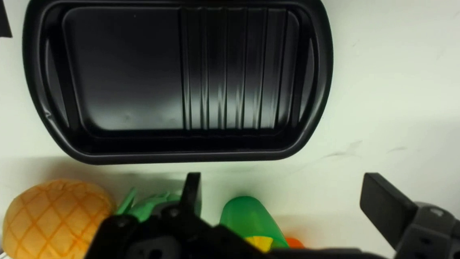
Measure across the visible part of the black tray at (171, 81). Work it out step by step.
Physical size ≈ 26.4 cm
Edges: (27, 82), (330, 82)
Size in pixels = 330 - 27 = 303 px
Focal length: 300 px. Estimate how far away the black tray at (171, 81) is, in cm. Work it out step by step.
Depth = focal length × physical size / size in pixels = 300 × 26.4 / 303 = 26.1 cm
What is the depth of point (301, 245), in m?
0.371
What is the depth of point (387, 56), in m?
0.284
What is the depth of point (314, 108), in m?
0.277
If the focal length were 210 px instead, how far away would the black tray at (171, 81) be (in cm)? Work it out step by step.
Depth = focal length × physical size / size in pixels = 210 × 26.4 / 303 = 18.3 cm
